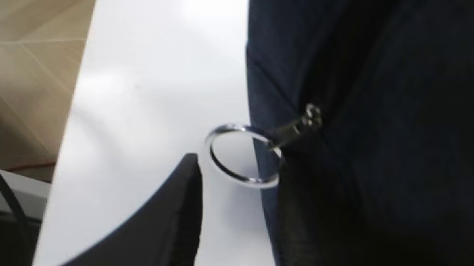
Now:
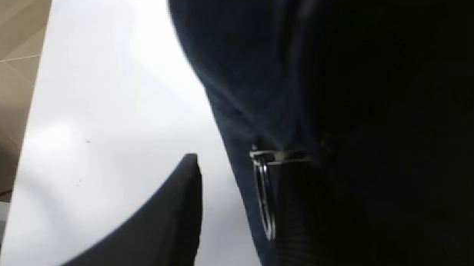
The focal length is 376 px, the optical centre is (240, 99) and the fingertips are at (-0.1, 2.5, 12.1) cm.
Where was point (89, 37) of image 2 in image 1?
out of view
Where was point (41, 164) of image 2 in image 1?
[93, 103]
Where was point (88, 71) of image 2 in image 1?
[137, 27]
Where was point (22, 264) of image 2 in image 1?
[76, 191]
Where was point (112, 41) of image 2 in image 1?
[161, 3]
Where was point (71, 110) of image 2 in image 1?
[121, 59]
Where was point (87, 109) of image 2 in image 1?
[136, 59]
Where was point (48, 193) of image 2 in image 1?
[100, 128]
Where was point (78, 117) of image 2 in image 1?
[127, 65]
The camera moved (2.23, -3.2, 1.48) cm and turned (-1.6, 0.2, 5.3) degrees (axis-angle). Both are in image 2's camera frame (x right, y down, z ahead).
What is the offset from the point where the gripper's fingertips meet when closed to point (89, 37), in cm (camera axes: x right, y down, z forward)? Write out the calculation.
Match in image 1: out of view, so can't triangulate
Depth by eye ≈ 26.1 cm
Right of the camera = (x - centre x) × depth / focal length = (89 - 240) × 26.1 / 376 = -10.5 cm
Down from the camera = (y - centre y) × depth / focal length = (37 - 99) × 26.1 / 376 = -4.3 cm
Offset = (right, down, depth) - fingertips = (-10.5, -4.3, 26.1) - (-0.1, 2.5, 12.1) = (-10.4, -6.8, 14.0) cm
Between the fingers? no
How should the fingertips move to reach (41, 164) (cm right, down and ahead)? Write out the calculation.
Match in image 1: (93, 103)
Lens distortion: small
Corrected for the turn = (93, 103) rotated by (1.6, -0.2, -5.3) degrees = (92, 106)
Shift in y = 106 - 164 = -58 px
Pixels from centre = 106 - 99 = 7 px
Depth = (focal length × move down - pixels from centre × move ahead) / shift = (376 × (-3.2) - 7 × 1.48) / (-58) = (-1203.2 - 10.36) / (-58) = -1213.56 / (-58) = 20.9 cm
Right of the camera = (x - centre x) × depth / focal length = (41 - 240) × 20.9 / 376 = -11.1 cm
Down from the camera = (y - centre y) × depth / focal length = (164 - 99) × 20.9 / 376 = 3.6 cm
Offset = (right, down, depth) - fingertips = (-11.1, 3.6, 20.9) - (-0.1, 2.5, 12.1) = (-11.0, 1.1, 8.8) cm
Between the fingers? no
